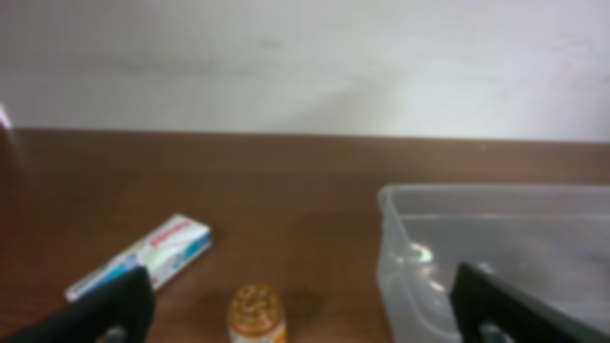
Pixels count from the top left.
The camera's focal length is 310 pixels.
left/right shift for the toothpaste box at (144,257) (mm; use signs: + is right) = -152
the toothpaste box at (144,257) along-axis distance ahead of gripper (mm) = 152
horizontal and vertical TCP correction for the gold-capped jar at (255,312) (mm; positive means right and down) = [-36, +115]
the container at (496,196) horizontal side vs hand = right
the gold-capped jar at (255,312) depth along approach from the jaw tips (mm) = 83
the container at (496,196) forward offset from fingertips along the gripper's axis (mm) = 182
